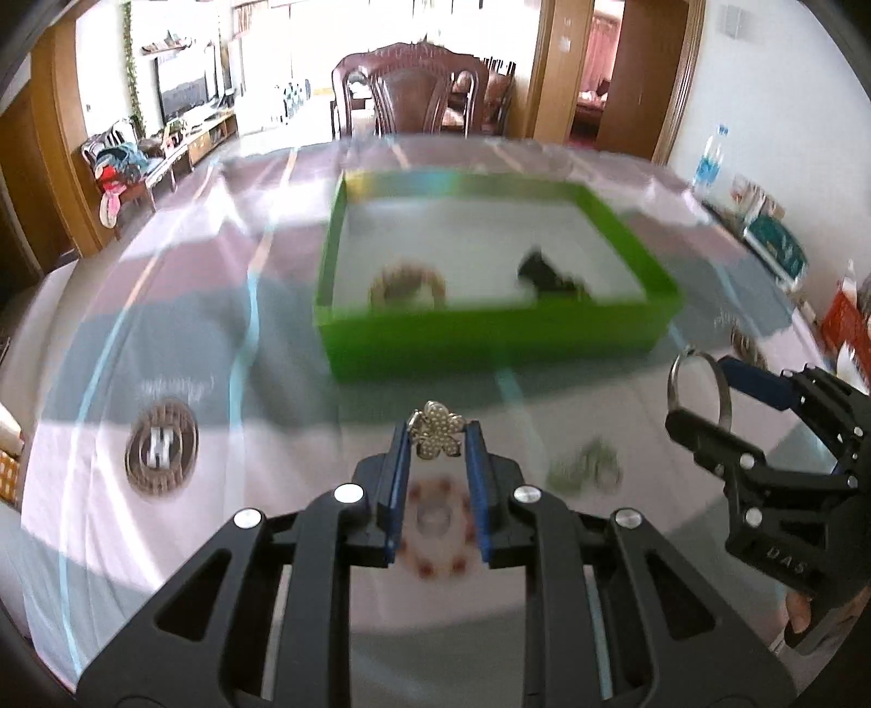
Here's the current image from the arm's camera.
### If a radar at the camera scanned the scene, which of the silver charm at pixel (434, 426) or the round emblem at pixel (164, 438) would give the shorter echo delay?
the silver charm

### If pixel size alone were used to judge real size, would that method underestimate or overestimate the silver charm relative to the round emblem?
overestimate

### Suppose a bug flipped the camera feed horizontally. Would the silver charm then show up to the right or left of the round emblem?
left

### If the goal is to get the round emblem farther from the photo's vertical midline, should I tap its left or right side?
right

